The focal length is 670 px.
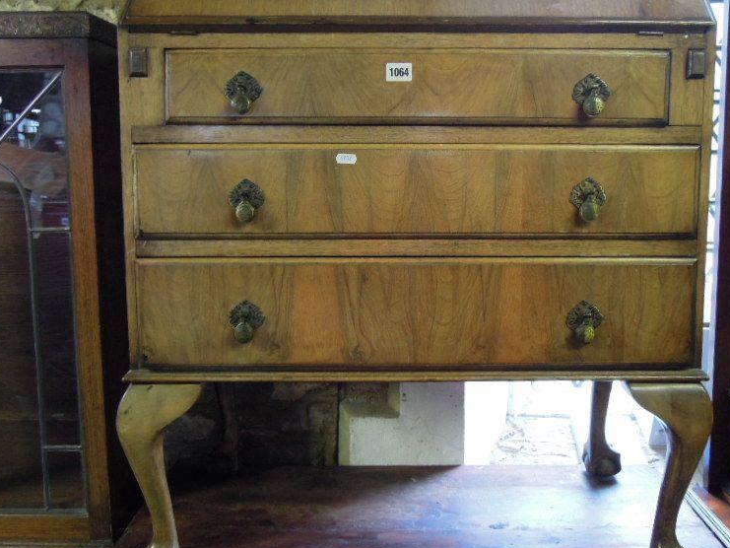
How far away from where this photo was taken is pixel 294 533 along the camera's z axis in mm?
1707

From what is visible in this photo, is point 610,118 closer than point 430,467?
Yes

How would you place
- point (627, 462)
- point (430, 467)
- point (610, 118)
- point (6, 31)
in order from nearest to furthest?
point (610, 118) → point (6, 31) → point (430, 467) → point (627, 462)

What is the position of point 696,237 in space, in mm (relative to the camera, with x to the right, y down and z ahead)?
(640, -71, 1257)

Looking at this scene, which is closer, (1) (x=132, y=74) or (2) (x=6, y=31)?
(1) (x=132, y=74)

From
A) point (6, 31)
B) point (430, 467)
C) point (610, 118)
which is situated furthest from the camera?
point (430, 467)

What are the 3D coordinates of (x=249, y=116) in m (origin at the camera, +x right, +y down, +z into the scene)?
(-0.22, -0.30, 1.27)

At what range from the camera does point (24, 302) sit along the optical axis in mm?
1680

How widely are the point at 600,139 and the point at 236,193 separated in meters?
0.70

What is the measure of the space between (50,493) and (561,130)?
149 cm

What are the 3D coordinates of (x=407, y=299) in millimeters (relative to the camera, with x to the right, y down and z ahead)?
(84, 48, 1307)

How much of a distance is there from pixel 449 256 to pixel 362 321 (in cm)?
21

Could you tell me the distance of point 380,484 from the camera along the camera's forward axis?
1936mm

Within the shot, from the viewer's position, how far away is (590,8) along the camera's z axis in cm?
123

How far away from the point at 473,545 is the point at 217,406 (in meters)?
0.87

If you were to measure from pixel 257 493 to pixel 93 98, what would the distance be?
1.12 metres

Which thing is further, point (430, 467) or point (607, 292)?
point (430, 467)

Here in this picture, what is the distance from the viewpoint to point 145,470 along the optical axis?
1.40 meters

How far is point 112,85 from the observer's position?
1.63 metres

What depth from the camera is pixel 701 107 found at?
4.02 feet

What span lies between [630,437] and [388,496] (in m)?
1.30

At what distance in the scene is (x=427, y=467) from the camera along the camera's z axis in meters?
2.03

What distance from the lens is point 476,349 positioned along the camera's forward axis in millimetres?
1320
